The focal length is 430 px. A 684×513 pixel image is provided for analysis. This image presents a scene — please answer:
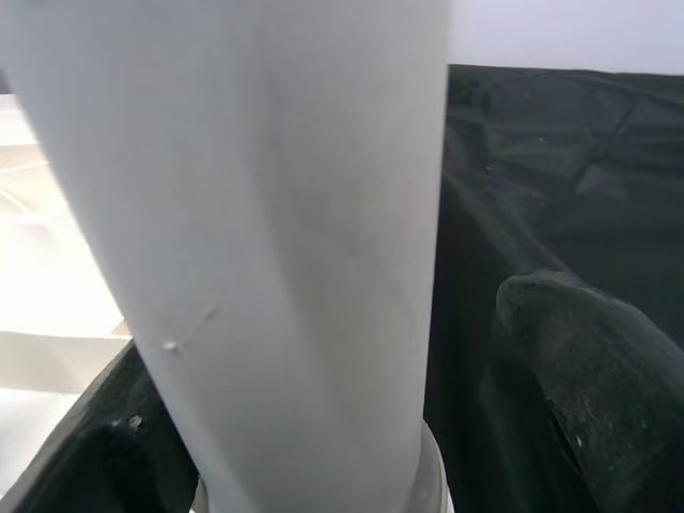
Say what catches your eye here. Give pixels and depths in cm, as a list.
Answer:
- leg [267,213]: 4.6 cm

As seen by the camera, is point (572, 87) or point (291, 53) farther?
point (572, 87)

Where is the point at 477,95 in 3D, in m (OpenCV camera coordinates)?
(0.121, -0.139, 0.388)

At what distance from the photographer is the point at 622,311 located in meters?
0.062

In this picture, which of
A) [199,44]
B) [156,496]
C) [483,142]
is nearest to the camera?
[199,44]

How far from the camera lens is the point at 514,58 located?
0.413 metres

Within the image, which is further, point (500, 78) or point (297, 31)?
point (500, 78)

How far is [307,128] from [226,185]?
0.033 ft

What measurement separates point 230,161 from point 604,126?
0.372m

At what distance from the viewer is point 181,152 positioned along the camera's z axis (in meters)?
0.046

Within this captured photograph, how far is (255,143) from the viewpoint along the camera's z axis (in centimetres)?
4.3

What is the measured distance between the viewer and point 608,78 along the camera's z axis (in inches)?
15.91

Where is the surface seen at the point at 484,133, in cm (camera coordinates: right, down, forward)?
(11.2, -9.2, 33.9)

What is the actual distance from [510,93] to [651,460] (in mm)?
386

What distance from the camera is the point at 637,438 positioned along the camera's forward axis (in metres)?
0.061

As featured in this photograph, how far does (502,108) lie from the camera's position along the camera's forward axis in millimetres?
369

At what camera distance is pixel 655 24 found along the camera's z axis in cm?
38.2

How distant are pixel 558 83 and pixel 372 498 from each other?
1.407 ft
